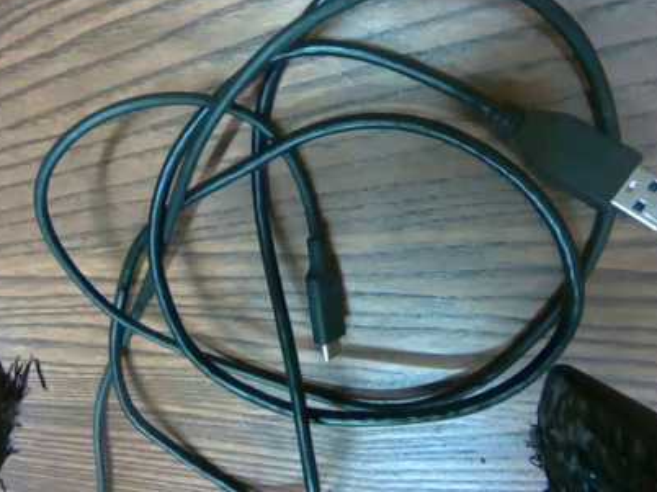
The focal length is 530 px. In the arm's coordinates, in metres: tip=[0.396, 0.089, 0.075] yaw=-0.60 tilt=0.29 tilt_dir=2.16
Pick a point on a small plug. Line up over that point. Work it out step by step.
Small plug: at (327, 301)
Where the gripper would land: (355, 226)
Gap right in the image ≈ -0.007 m
Gap up in the image ≈ -0.025 m
Image right, in the arm's axes = (cos(yaw), sin(yaw)) = (cos(-0.60), sin(-0.60)) = (0.825, -0.565)
Image up, in the arm's axes = (-sin(yaw), cos(yaw)) = (0.565, 0.825)
Move = gap right · image right + gap up · image up = -0.007 · (0.825, -0.565) + (-0.025) · (0.565, 0.825) = (-0.020, -0.017) m
Target = tip + move = (0.396, 0.089) + (-0.020, -0.017) = (0.376, 0.072) m
Length of the move = √((-0.020)² + (-0.017)²) = 0.026 m
Lined up to begin with (within 0.02 m)? 0.026 ≥ 0.02, so no
